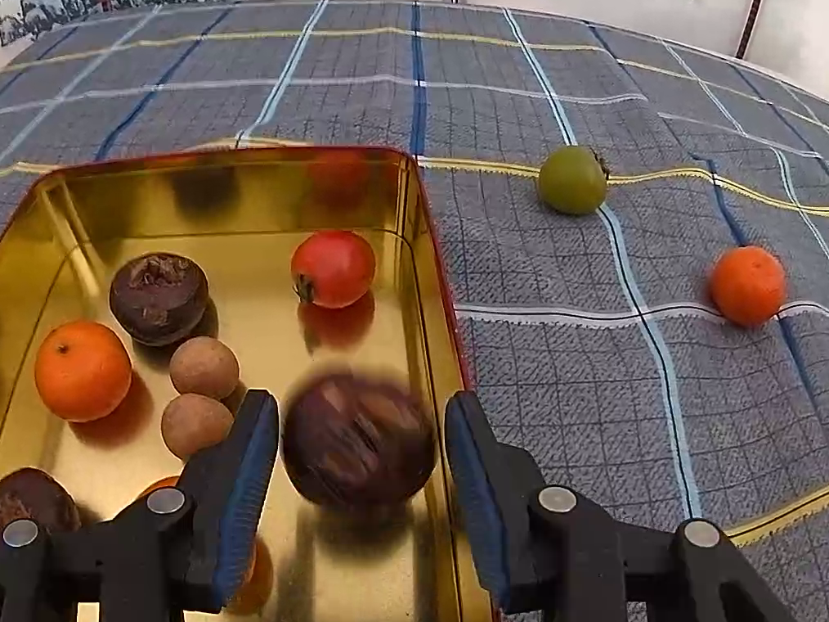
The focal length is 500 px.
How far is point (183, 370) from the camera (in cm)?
16.6
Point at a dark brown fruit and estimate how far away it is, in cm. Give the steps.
Location: (359, 441)
Edges: (283, 428), (435, 459)
Size in the image = sqrt((435 - 283)^2 + (459 - 428)^2) = 155 px
True size ≈ 3.3 cm
Depth = focal length * true size / size in the image = 500 * 3.3 / 155 = 10.6 cm
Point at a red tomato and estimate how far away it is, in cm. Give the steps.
Location: (332, 268)
Edges: (291, 269), (374, 269)
Size in the image = 374 - 291 = 83 px
True size ≈ 3.3 cm
Depth = focal length * true size / size in the image = 500 * 3.3 / 83 = 19.9 cm
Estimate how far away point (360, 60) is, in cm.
39.1
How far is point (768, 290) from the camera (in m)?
0.186
